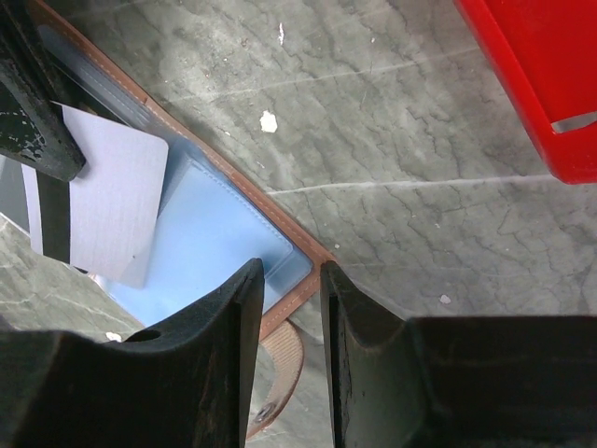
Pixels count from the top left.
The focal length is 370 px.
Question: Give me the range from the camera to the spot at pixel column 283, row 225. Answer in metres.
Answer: Roughly 0.149 m from the viewpoint.

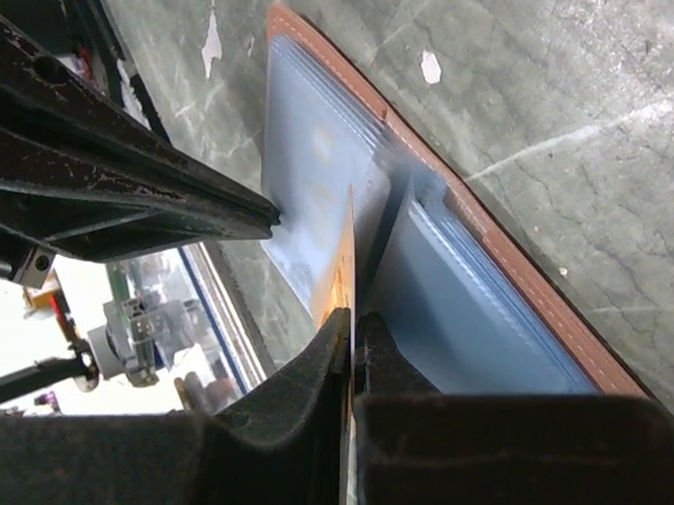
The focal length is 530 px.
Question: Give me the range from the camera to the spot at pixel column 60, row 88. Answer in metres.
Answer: Roughly 0.163 m from the viewpoint.

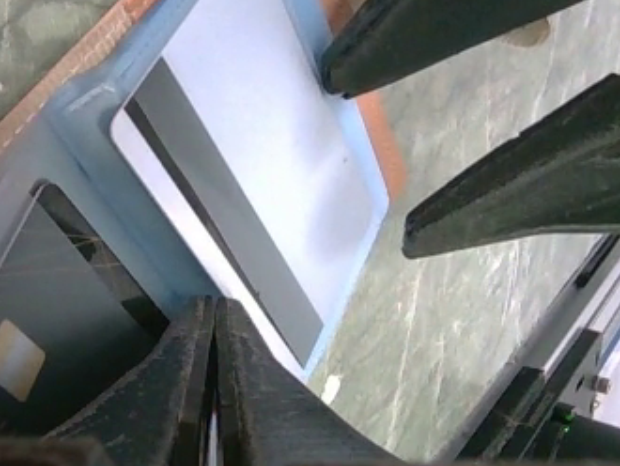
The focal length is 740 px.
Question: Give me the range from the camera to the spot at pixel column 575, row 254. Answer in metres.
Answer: Roughly 0.431 m from the viewpoint.

